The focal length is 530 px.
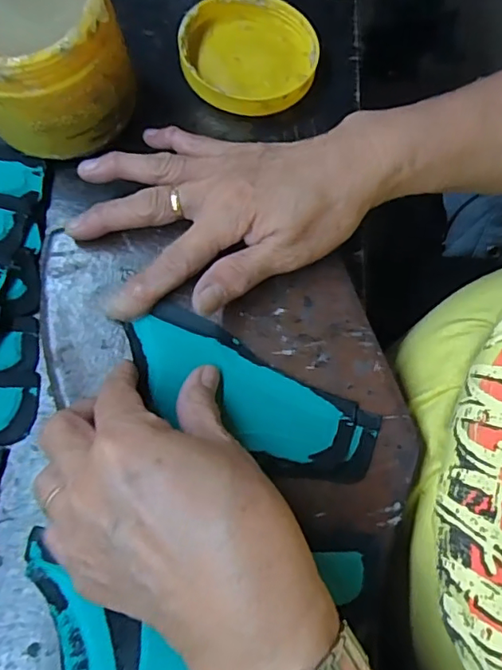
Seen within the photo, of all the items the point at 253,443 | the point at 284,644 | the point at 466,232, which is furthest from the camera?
the point at 466,232

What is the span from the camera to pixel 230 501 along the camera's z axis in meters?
0.196

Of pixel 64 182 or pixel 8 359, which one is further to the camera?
pixel 64 182

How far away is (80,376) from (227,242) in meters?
0.106

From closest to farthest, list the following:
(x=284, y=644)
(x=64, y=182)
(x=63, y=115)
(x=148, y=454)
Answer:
(x=284, y=644) → (x=148, y=454) → (x=63, y=115) → (x=64, y=182)

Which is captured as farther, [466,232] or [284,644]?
[466,232]

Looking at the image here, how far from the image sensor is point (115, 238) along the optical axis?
31.3 cm

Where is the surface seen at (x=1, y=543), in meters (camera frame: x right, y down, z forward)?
(-0.127, 0.106, 0.291)

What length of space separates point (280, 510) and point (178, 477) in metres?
0.040

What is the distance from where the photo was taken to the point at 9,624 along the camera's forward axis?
28.0 centimetres

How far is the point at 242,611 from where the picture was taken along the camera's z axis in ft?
0.604

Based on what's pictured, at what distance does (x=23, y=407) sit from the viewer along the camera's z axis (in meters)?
0.308

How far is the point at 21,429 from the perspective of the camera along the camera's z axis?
0.306 meters

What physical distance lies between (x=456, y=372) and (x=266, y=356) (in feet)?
0.372

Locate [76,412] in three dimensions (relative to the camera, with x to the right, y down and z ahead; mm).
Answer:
(-77, 34, 247)

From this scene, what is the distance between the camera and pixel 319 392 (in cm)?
28.3

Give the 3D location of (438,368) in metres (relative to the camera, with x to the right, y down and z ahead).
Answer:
(0.113, 0.019, 0.313)

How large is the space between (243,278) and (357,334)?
0.072m

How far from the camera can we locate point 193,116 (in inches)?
14.30

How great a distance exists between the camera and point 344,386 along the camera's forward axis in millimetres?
288

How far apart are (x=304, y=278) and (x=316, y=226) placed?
3.8 centimetres

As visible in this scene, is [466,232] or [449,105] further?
[466,232]

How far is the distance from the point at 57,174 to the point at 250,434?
210 mm
